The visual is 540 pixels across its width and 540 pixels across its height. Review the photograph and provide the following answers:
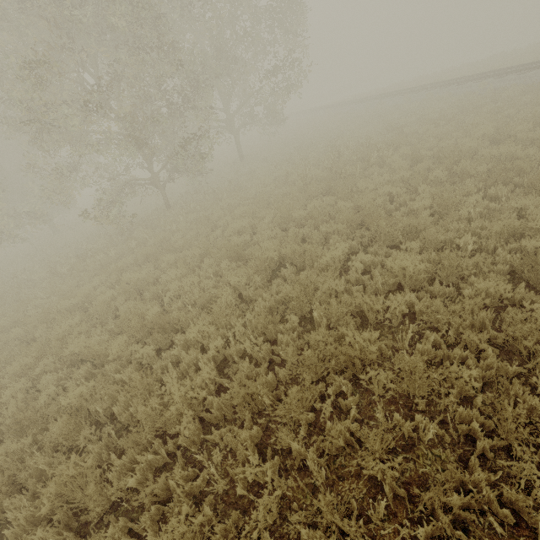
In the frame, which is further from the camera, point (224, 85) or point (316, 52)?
point (316, 52)

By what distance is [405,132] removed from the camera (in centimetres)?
1416

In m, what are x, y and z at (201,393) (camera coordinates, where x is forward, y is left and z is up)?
(4.21, 1.07, -1.93)

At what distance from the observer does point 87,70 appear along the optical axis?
37.3 feet

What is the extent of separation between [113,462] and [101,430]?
994 millimetres

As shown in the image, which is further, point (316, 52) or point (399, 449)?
point (316, 52)

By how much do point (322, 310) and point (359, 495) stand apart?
2.63m

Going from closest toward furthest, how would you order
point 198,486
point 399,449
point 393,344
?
1. point 399,449
2. point 198,486
3. point 393,344

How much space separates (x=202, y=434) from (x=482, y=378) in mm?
3910

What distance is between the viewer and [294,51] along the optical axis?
15.7 metres

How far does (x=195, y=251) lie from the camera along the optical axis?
28.8ft

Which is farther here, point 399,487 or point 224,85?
point 224,85

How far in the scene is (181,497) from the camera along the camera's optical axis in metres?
3.35

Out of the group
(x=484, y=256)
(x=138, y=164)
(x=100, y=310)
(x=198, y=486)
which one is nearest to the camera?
(x=198, y=486)

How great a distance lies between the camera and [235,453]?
3771 millimetres

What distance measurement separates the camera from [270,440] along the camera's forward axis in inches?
146

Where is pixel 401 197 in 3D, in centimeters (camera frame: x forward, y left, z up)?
(798, -388, 216)

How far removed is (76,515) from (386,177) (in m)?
10.9

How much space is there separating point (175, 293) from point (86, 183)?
30.8 ft

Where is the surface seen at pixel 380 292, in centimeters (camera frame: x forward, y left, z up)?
(523, -213, -43)

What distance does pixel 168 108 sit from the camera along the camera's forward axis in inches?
476

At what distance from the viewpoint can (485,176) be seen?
721 cm
